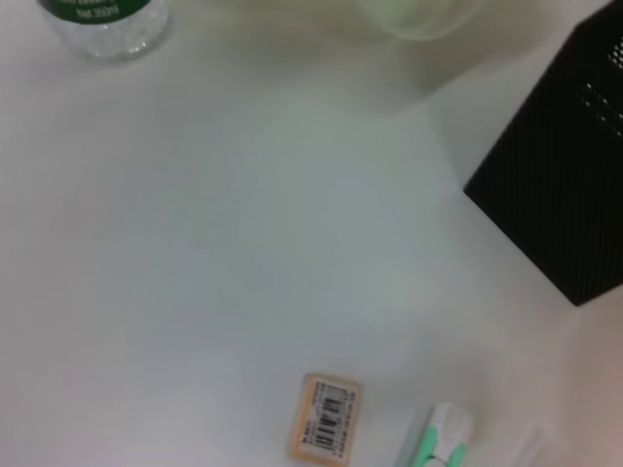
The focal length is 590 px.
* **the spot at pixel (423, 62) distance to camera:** 30 centimetres.
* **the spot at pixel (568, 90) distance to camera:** 19 centimetres.
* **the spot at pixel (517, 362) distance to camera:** 25 centimetres.
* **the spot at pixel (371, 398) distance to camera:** 24 centimetres.
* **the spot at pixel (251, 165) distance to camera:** 27 centimetres.
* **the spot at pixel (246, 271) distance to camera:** 25 centimetres.
